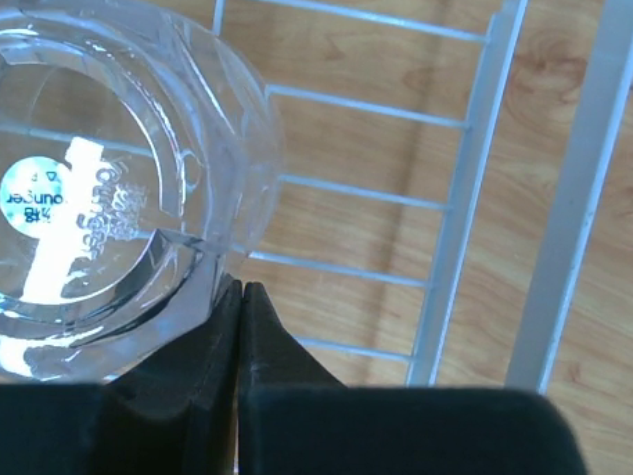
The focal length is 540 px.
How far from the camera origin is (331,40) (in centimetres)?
20.3

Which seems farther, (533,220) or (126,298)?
(533,220)

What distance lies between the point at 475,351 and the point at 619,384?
66mm

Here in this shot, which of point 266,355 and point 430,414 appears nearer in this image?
point 430,414

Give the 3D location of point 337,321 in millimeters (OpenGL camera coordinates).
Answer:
(8, -35, -229)

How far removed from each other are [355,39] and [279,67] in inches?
1.20

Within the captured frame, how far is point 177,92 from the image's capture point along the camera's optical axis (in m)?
0.126

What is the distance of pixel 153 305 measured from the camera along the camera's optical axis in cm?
12.3

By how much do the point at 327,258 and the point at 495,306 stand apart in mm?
74

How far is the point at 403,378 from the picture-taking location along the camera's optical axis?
237mm

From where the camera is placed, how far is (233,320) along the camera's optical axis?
0.365 ft

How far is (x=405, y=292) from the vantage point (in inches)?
8.99

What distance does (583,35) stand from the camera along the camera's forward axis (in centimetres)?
21.1

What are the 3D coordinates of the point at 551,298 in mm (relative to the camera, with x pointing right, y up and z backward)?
(50, -13, -120)

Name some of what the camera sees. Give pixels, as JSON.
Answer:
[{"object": "clear tumbler", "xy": [56, 202]}]

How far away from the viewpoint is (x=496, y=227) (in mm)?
225

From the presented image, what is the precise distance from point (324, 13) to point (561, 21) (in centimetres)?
9.0

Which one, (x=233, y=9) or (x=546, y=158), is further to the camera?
(x=546, y=158)
